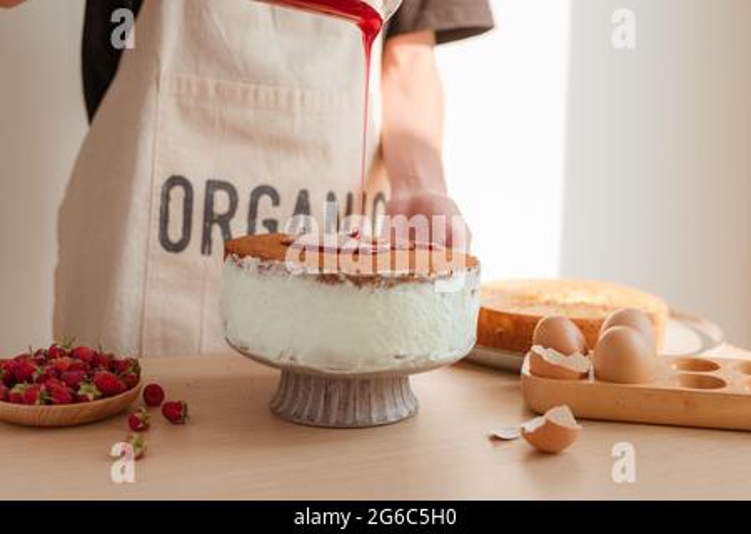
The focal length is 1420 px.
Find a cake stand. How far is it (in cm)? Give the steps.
Location: (346, 392)
Edge pixels: (274, 394), (468, 352)
Size in pixels = √((468 - 274)² + (394 - 352)²) = 198 px
Actual size ≈ 14.1 cm
Distance = focal length · actual size / size in pixels = 1420 · 14.1 / 198 = 101.1 cm
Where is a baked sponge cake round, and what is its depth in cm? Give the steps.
Location: (349, 304)
Edge pixels: (222, 294), (476, 311)
Size in pixels = √((476 - 222)² + (311 - 294)²) = 255 px
Actual size ≈ 17.3 cm
Distance = focal length · actual size / size in pixels = 1420 · 17.3 / 255 = 96.3 cm
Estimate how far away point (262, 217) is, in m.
1.349
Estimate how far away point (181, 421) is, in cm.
99.8
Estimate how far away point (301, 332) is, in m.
0.959
